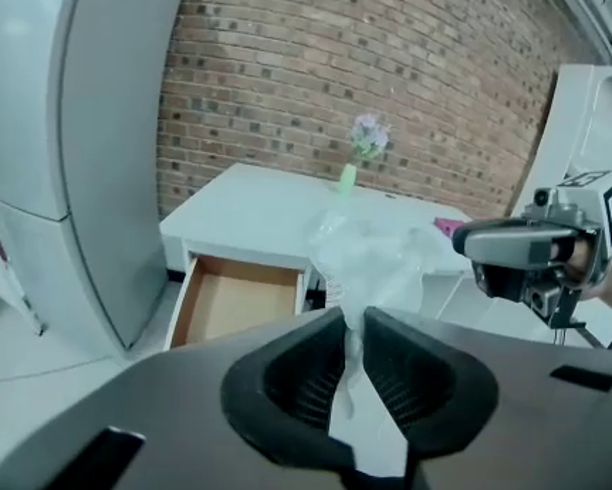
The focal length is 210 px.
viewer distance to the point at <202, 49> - 70.9 centimeters
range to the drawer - 67.7 centimeters
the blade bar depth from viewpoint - Not visible
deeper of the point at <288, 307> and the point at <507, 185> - The point at <507, 185>
